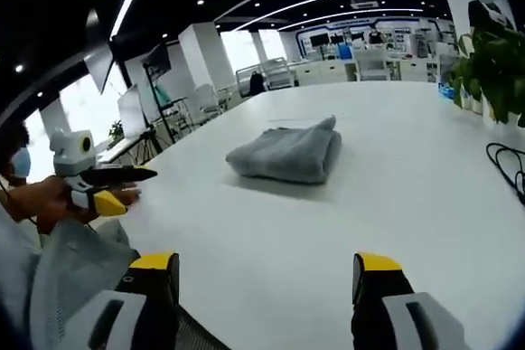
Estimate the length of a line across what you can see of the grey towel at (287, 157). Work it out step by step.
Physical size ≈ 21.5 cm
Edges: (233, 169), (339, 147)
Size in pixels = √((339 − 233)² + (169 − 147)²) = 108 px
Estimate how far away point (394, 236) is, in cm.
17.9
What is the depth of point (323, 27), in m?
5.27
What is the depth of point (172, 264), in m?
0.09
